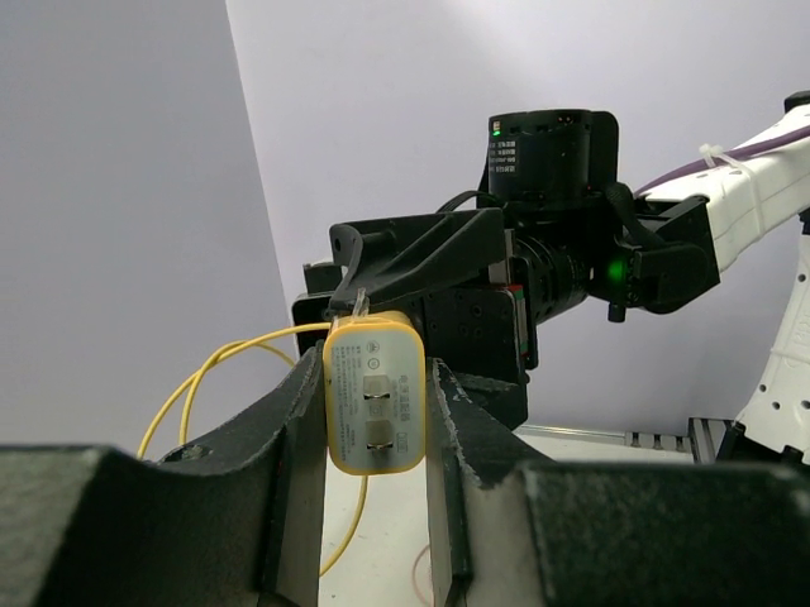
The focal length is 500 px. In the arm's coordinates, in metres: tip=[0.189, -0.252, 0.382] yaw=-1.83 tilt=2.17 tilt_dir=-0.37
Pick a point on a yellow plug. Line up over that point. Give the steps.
Yellow plug: at (372, 350)
Spot straight below the gripper: (383, 365)
Offset right in the image ≈ 0.000 m
Offset up in the image ≈ -0.017 m (as if seen from straight overhead; perspective puts the point's pixel above the landing spot)
Image right, in the arm's axes = (cos(yaw), sin(yaw)) = (cos(-1.83), sin(-1.83)) = (-0.256, -0.967)
Image up, in the arm's axes = (-sin(yaw), cos(yaw)) = (0.967, -0.256)
Move = offset right × image right + offset up × image up = 0.000 × (-0.256, -0.967) + (-0.017) × (0.967, -0.256) = (-0.016, 0.004) m
New position = tip + move = (0.189, -0.252) + (-0.016, 0.004) = (0.173, -0.248) m
Distance to move = √((-0.016)² + 0.004²) = 0.016 m
Lined up to begin with (within 0.02 m)? 0.016 < 0.02, so yes
